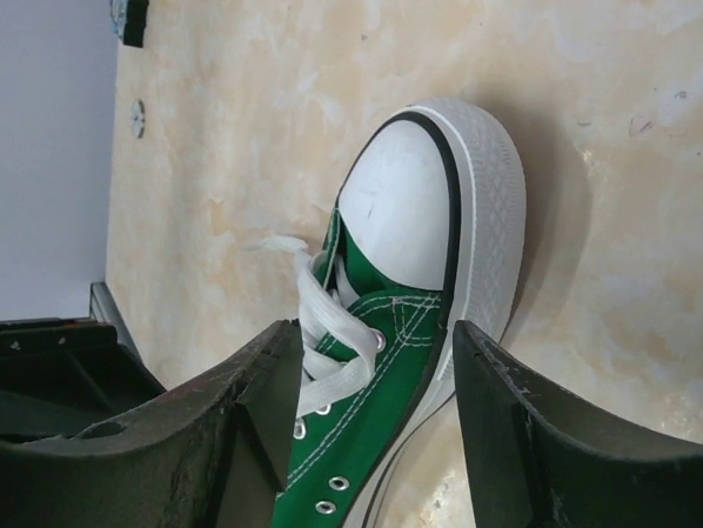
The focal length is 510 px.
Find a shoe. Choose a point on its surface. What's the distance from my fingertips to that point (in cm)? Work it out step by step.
Where the fingertips would meet: pixel (373, 329), depth ≈ 14.9 cm
Shoe: pixel (413, 269), depth ≈ 16.9 cm
Forward = object depth - fingertip depth = 16.9 - 14.9 = 2.0 cm
Right of the fingertips ≈ 1.3 cm
Down from the fingertips ≈ -1.7 cm
Total distance = √(forward² + right² + down²) = √(2.0² + 1.3² + (-1.7)²) = 2.9 cm
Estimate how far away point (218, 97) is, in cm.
37.8
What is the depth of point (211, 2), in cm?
37.8
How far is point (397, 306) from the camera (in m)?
0.172
